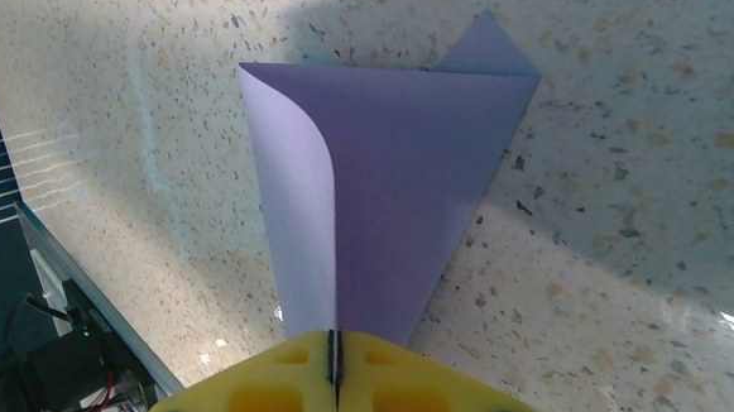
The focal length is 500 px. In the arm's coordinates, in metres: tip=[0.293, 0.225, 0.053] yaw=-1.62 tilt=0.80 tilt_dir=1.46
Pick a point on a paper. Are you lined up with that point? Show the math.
Paper: pixel (399, 182)
Spot straight below the gripper: (472, 260)
Gap right in the picture ~ -0.008 m
Gap up in the picture ~ 0.025 m
Picture right, in the arm's axes = (cos(yaw), sin(yaw)) = (cos(-1.62), sin(-1.62)) = (-0.049, -0.999)
Picture up, in the arm's axes = (-sin(yaw), cos(yaw)) = (0.999, -0.049)
Move = gap right * picture right + gap up * picture up = -0.008 * (-0.049, -0.999) + 0.025 * (0.999, -0.049) = (0.025, 0.007) m
New position = tip + move = (0.293, 0.225) + (0.025, 0.007) = (0.318, 0.232) m
Length of the move = sqrt(0.025**2 + 0.007**2) = 0.026 m
Lined up (within 0.02 m)? 0.026 >= 0.02, so no
